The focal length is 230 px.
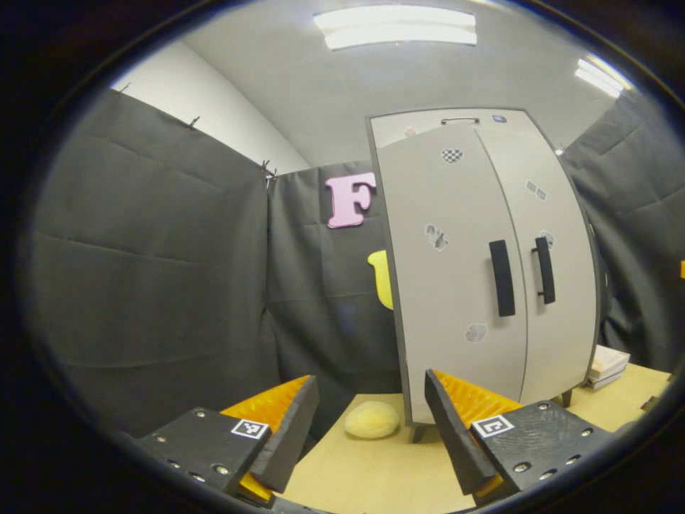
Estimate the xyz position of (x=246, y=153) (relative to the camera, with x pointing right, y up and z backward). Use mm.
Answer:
(-792, 927, -1546)

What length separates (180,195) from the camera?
732mm

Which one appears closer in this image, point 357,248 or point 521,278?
point 521,278

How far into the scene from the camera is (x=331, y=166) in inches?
49.73

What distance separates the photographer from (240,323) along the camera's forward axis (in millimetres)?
892

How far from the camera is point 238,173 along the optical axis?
1.082m

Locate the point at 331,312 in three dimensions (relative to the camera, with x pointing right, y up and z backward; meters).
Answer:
(-0.054, -0.287, -1.019)

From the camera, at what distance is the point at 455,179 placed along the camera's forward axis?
1.426ft

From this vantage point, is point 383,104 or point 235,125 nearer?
point 235,125

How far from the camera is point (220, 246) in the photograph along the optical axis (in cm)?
90.5

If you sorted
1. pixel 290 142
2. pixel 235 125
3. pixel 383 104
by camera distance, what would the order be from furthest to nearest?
pixel 290 142, pixel 383 104, pixel 235 125

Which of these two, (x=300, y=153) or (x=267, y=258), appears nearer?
(x=267, y=258)

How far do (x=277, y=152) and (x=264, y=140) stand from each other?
26.0 centimetres

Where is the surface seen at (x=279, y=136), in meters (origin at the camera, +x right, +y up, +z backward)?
(-0.734, 1.488, -2.126)

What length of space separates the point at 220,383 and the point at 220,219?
785 mm

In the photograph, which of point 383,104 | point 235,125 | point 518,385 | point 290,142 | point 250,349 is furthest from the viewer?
point 290,142

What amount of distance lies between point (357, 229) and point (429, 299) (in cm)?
72.6

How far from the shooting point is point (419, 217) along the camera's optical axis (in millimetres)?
469

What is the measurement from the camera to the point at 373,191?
115.0cm

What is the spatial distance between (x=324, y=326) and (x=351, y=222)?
0.589 meters

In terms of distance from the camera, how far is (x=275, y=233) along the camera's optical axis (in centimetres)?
117.6

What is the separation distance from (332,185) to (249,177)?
48.7 cm

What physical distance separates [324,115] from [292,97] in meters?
0.443
